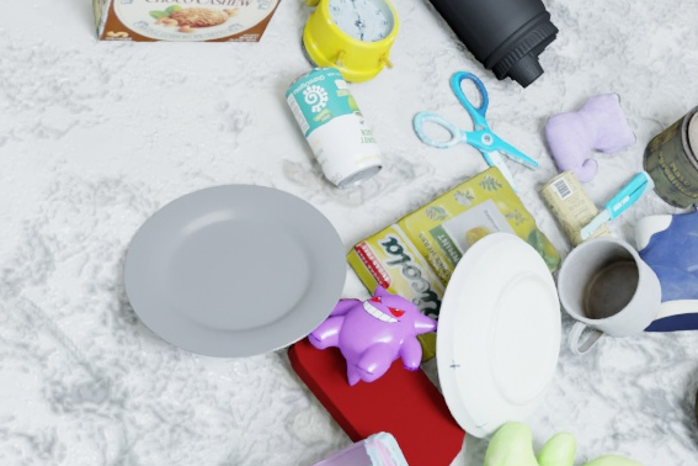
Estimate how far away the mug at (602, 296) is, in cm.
107.1
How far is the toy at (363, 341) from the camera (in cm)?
93.1
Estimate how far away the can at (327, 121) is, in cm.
101.5
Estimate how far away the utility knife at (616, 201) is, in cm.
112.3
